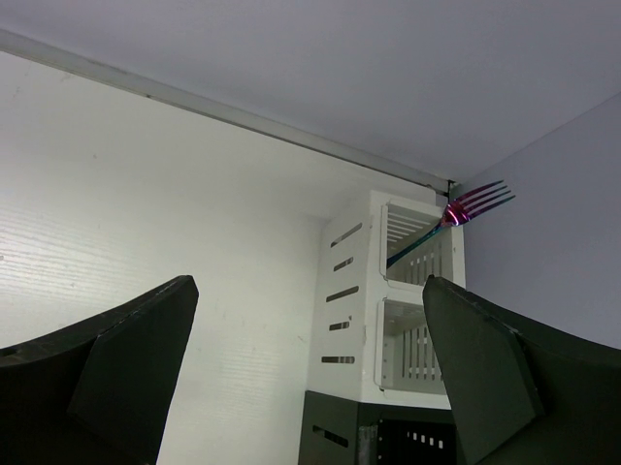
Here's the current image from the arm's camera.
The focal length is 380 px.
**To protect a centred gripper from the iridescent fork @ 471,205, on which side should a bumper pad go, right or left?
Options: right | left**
right

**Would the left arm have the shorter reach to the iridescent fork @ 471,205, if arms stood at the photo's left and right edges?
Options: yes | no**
no

